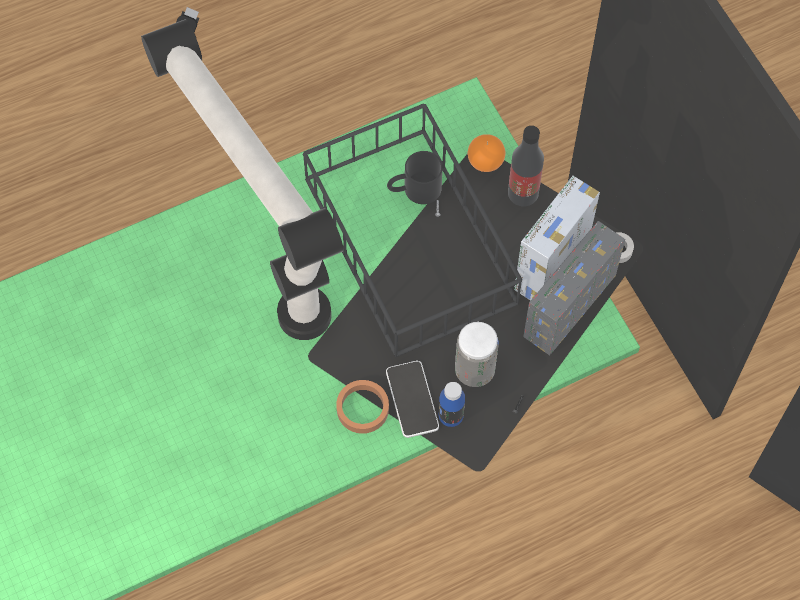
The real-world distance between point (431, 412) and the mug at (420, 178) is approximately 0.5 metres.
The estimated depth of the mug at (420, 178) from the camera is 3.4 metres.
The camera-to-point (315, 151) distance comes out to 3.3 metres.
